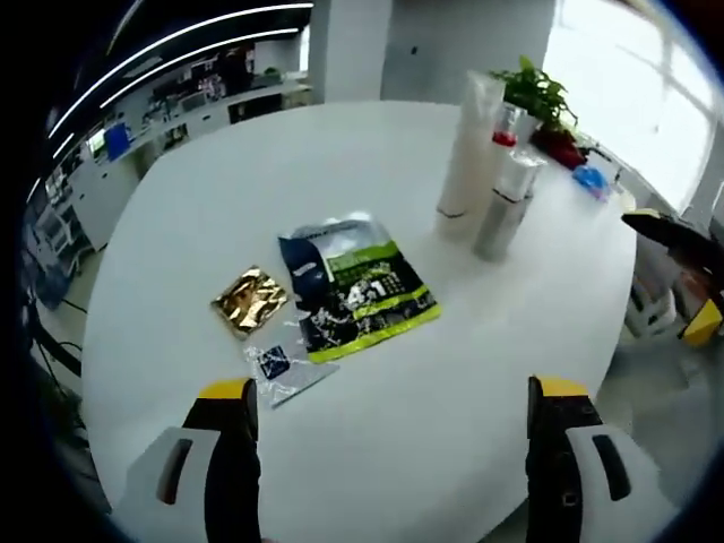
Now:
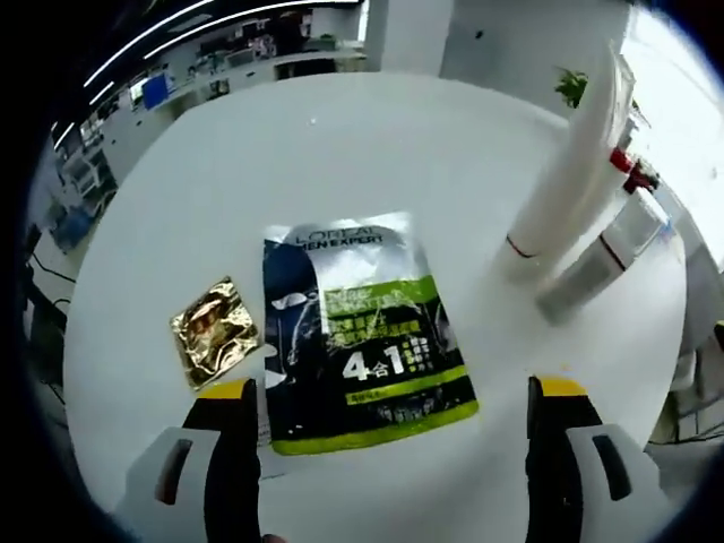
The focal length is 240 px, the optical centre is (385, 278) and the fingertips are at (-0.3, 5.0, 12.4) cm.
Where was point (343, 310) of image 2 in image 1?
[341, 267]
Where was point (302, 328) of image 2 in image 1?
[316, 281]
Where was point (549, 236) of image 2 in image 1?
[464, 199]
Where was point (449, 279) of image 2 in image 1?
[405, 242]
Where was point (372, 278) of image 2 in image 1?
[355, 248]
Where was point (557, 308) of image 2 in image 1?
[486, 248]
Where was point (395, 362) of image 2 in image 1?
[379, 290]
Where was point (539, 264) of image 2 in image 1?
[465, 221]
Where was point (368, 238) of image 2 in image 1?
[347, 227]
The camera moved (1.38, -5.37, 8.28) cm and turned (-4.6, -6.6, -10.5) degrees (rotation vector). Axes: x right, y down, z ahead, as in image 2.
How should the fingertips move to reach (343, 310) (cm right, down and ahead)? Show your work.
In image 1: (341, 267)
Lens distortion: small
With the camera's turn undone = (341, 267) rotated by (4.6, 6.6, 10.5) degrees = (373, 243)
Shift in y = 243 - 310 = -67 px
Pixels from centre = 243 - 278 = -35 px
Depth = (focal length * move down - pixels from centre * move ahead) / shift = (240 * (-5.37) - (-35) * 8.28) / (-67) = (-1288.8 - (-289.8)) / (-67) = -999 / (-67) = 14.9 cm
Right of the camera = (x - centre x) * depth / focal length = (343 - 385) * 14.9 / 240 = -2.6 cm
Down from the camera = (y - centre y) * depth / focal length = (310 - 278) * 14.9 / 240 = 2.0 cm
From the fingertips = (right, down, depth) - fingertips = (-2.6, 2.0, 14.9) - (-0.3, 5.0, 12.4) = (-2.3, -3.0, 2.5) cm
Between the fingers? no
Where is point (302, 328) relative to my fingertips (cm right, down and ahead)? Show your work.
In image 1: (316, 281)
Lens distortion: small
With the camera's turn undone = (316, 281) rotated by (4.6, 6.6, 10.5) degrees = (347, 252)
Shift in y = 252 - 328 = -76 px
Pixels from centre = 252 - 278 = -26 px
Depth = (focal length * move down - pixels from centre * move ahead) / shift = (240 * (-5.37) - (-26) * 8.28) / (-76) = (-1288.8 - (-215.28)) / (-76) = -1073.52 / (-76) = 14.1 cm
Right of the camera ≈ -5.2 cm
Down from the camera ≈ 3.1 cm
From the fingertips = (right, down, depth) - fingertips = (-5.2, 3.1, 14.1) - (-0.3, 5.0, 12.4) = (-4.9, -1.9, 1.7) cm
Between the fingers? no
